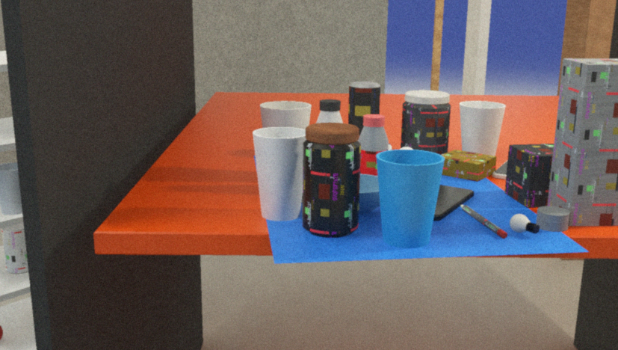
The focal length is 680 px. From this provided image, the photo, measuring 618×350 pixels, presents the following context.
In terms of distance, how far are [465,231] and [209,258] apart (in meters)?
2.103

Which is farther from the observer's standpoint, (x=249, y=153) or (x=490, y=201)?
(x=249, y=153)

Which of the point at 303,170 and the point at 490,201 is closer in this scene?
the point at 303,170

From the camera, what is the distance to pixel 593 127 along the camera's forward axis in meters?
0.834

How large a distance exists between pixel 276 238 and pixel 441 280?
1949mm

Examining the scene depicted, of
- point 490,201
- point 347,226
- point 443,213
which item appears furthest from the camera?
point 490,201

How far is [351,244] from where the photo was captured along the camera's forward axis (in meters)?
0.796

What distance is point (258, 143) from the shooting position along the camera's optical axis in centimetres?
85.1

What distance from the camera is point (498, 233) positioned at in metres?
0.826

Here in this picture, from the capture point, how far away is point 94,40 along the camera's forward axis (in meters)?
1.018

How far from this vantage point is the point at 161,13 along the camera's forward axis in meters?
1.493

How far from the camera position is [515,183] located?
0.968 metres

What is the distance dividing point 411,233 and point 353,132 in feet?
0.438

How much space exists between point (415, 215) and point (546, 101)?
123.3cm

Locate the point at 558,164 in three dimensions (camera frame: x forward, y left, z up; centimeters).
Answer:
(89.7, -32.8, 1.3)

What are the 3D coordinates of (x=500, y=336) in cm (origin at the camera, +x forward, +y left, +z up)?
(222.3, -62.2, -52.6)

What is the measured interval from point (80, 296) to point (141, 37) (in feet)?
1.820

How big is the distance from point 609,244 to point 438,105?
413 mm

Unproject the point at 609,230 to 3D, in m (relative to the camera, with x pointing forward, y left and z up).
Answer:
(0.854, -0.375, -0.070)

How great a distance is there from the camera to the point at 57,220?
2.857 ft

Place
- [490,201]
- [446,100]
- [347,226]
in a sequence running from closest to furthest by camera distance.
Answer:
[347,226]
[490,201]
[446,100]

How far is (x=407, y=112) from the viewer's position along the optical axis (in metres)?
1.179

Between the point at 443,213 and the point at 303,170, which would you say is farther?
the point at 443,213
